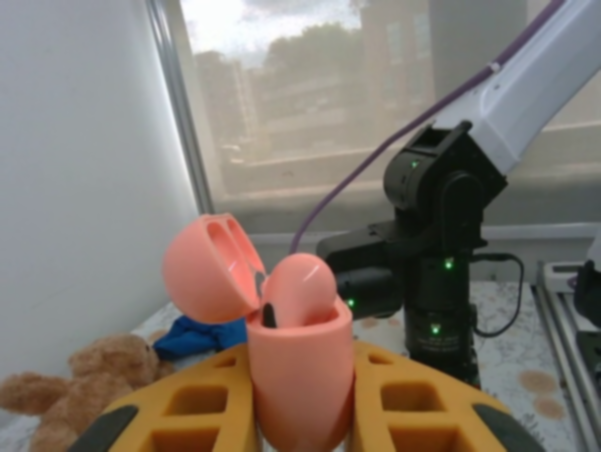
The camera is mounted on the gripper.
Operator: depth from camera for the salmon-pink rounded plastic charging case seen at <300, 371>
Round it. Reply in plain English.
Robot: Close to 7 cm.
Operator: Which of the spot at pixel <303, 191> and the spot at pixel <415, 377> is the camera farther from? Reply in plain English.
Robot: My answer is the spot at pixel <303, 191>.
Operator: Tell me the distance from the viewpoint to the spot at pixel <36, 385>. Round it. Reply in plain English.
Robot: Roughly 41 cm.
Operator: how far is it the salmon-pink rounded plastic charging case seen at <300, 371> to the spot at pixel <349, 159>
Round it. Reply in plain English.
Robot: Estimated: 79 cm.
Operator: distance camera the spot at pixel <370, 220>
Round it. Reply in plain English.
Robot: The spot at pixel <370, 220> sits about 85 cm away.
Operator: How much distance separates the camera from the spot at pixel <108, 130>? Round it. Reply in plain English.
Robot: 74 cm or so.
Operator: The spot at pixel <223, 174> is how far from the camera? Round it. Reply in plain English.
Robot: The spot at pixel <223, 174> sits about 96 cm away.
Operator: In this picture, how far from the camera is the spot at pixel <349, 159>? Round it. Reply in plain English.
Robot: Maybe 83 cm.
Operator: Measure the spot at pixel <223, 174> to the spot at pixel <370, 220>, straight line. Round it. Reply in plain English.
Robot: Somewhere around 39 cm.
